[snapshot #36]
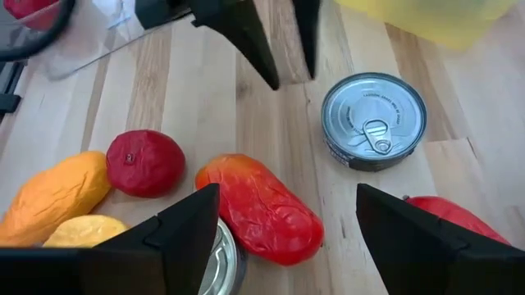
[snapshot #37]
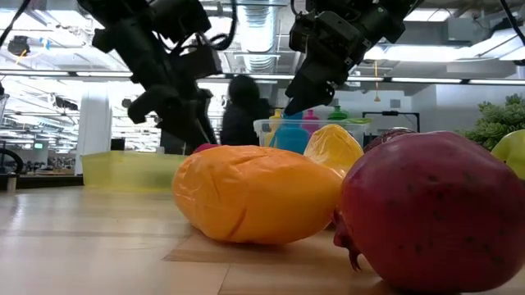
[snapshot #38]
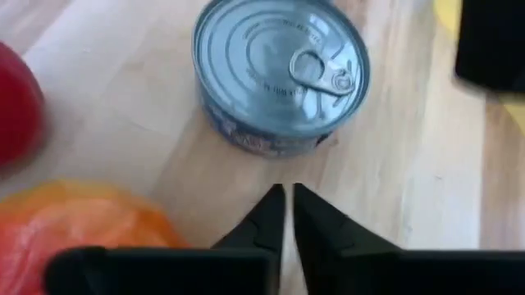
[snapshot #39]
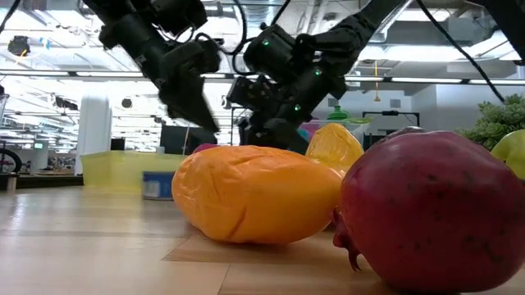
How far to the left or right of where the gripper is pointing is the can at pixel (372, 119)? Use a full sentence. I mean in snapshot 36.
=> To line the gripper up with the can at pixel (372, 119), it needs to move 8.1 centimeters right.
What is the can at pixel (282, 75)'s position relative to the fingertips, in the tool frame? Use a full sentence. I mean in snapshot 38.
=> Getting the fingertips onto the can at pixel (282, 75) requires moving 0.3 centimeters left, 4.6 centimeters up and 1.5 centimeters forward.
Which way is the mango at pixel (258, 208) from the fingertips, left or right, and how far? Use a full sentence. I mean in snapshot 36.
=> Relative to the jaws, the side-to-side position of the mango at pixel (258, 208) is 1.4 centimeters left.
